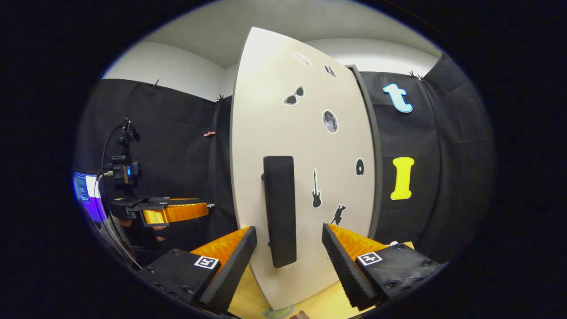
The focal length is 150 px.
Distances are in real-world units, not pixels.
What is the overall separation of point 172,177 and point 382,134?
3.691 feet

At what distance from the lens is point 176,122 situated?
0.773 meters

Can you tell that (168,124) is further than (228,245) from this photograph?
Yes

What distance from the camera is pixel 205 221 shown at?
74.6 centimetres

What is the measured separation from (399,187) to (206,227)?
1.017m

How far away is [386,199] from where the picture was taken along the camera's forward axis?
30.7 centimetres

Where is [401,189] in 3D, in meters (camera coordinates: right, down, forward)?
(0.326, 0.083, 0.288)

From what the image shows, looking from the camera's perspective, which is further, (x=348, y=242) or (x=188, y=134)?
(x=188, y=134)

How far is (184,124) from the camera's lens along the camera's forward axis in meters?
0.816

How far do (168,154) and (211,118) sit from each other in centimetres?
43.6

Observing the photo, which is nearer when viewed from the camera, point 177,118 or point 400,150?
point 400,150

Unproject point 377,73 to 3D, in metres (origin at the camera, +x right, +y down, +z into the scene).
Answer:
(0.311, -0.341, 0.304)

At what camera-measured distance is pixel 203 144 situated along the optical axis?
2.782 feet

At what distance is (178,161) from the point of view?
77.1 centimetres

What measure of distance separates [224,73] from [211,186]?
1373 mm

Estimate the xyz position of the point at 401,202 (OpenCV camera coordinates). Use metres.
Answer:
(0.330, 0.127, 0.286)

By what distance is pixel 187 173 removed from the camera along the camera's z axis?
2.535ft

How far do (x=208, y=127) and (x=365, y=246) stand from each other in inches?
41.94

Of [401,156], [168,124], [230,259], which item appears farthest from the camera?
[168,124]

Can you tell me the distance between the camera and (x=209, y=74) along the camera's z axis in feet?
3.490

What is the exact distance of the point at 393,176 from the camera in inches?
11.86

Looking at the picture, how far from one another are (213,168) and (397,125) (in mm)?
953

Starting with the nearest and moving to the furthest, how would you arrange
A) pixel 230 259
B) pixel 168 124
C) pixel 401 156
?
pixel 230 259
pixel 401 156
pixel 168 124
